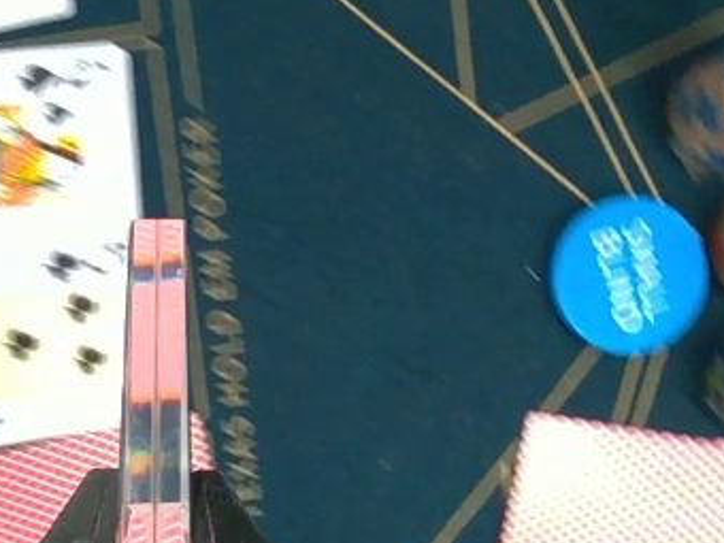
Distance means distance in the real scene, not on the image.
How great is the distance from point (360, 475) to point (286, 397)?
3.7 cm

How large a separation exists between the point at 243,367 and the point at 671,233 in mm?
145

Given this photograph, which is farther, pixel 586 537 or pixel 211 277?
pixel 586 537

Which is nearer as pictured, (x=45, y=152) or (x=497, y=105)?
(x=45, y=152)

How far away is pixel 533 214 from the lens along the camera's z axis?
320 millimetres

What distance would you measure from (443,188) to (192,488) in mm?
202

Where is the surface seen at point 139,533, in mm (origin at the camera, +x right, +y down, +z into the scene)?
(-29, 34, 114)

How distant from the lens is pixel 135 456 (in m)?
0.127

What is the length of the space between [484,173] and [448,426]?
0.276 ft

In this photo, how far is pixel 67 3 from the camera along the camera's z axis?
285mm

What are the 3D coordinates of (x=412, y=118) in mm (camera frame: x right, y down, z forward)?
(14, -49, 311)

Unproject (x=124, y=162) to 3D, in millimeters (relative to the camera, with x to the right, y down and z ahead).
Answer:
(-76, -35, 290)

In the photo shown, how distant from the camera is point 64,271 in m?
0.285

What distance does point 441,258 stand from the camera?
0.313 meters

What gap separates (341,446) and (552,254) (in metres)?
0.093

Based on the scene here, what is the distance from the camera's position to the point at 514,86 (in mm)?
318

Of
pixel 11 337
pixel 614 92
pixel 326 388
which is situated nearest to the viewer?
pixel 11 337

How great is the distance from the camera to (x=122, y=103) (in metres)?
0.289

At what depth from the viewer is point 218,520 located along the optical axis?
11.2cm

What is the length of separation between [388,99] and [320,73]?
24mm

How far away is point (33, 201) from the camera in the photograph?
0.928ft

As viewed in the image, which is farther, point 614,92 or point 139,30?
point 614,92

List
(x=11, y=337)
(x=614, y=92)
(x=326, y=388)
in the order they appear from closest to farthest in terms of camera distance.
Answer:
(x=11, y=337), (x=326, y=388), (x=614, y=92)
